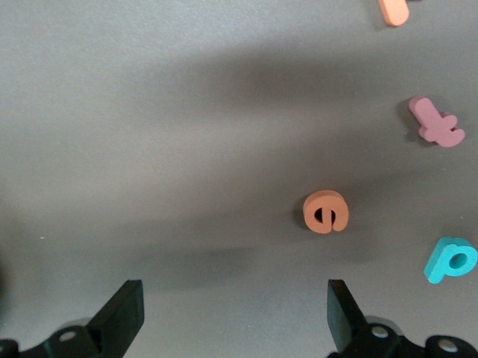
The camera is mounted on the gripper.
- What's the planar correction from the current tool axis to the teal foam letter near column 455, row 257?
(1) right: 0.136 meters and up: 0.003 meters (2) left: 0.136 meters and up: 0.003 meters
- (1)
